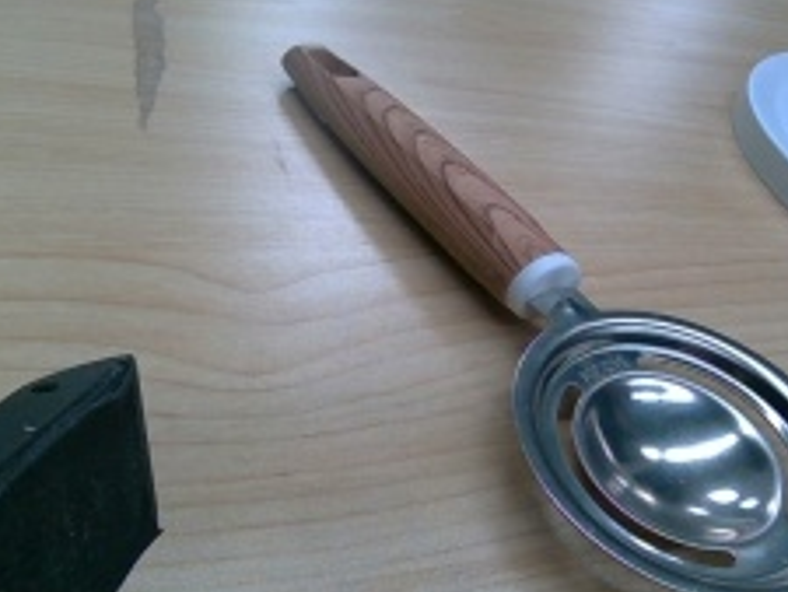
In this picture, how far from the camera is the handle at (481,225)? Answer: The depth is 177mm.
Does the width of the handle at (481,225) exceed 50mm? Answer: no
